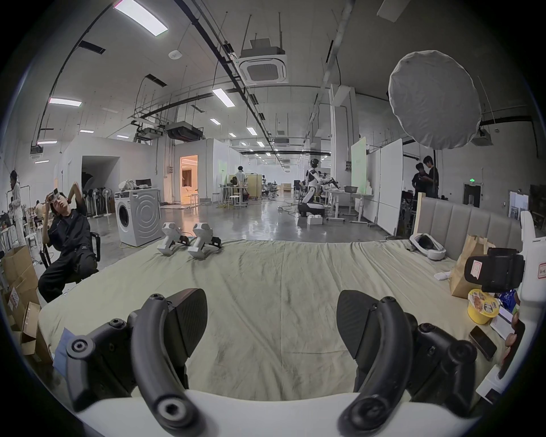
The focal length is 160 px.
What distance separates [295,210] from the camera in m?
4.998

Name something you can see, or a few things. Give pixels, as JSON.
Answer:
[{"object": "person", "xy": [67, 236]}]

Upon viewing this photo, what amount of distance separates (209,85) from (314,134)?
4.967 metres

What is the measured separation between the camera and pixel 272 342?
1.049ft

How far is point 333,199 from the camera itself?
4.421 metres

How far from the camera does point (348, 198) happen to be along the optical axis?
16.570ft

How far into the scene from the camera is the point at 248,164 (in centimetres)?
724.7

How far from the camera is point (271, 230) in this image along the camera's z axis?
3203 millimetres

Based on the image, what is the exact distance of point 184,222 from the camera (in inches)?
146.77

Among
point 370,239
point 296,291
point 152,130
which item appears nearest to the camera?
point 296,291

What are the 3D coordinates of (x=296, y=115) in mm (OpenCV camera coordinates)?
(1063, -4766, 6411)

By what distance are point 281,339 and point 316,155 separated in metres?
7.431

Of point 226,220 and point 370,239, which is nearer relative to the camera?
point 370,239

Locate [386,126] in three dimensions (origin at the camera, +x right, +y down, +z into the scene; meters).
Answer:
(5.162, -4.204, 5.349)

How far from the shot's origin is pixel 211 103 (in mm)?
5247

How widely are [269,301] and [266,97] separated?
734.4cm

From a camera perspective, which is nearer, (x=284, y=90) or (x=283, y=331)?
(x=283, y=331)

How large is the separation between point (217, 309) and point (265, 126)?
8167mm
